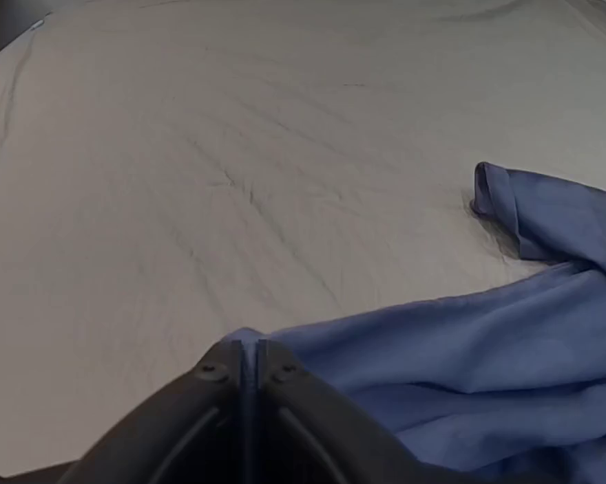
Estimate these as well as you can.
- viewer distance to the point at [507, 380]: 0.211 metres.
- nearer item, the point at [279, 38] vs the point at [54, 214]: The point at [54, 214].
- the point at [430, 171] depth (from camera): 0.365 metres.
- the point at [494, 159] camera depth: 0.378 metres.
